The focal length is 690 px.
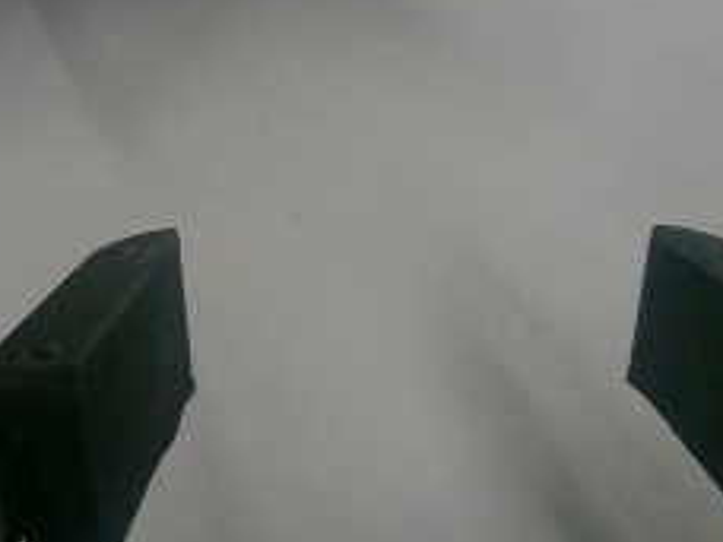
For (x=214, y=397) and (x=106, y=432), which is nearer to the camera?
(x=106, y=432)

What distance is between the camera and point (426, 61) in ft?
0.705

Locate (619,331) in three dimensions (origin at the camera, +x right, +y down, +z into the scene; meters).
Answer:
(0.059, 0.014, 0.157)

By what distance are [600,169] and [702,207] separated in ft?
0.087

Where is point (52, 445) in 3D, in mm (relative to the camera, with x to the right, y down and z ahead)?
(-32, 18, 71)

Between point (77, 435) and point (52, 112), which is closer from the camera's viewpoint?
point (77, 435)

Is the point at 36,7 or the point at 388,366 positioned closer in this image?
the point at 388,366

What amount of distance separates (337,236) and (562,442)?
81 millimetres

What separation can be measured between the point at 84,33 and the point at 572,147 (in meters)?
0.195

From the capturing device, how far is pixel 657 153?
17.7 cm

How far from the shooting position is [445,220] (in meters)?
0.184

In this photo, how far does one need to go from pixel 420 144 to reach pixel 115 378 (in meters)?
0.138

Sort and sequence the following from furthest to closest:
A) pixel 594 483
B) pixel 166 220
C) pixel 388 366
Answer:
pixel 166 220 → pixel 388 366 → pixel 594 483

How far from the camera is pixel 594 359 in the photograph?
15.6cm

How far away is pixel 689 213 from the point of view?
167 mm

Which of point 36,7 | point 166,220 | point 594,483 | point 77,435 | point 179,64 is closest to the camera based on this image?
point 77,435

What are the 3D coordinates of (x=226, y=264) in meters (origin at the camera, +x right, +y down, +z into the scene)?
(-0.038, -0.002, 0.196)

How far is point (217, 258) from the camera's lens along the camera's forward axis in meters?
0.199

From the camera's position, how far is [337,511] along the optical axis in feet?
0.504

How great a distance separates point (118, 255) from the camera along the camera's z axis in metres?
0.095

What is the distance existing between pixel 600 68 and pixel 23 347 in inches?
6.86

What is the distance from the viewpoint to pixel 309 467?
16.1 cm

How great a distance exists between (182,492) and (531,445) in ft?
0.274
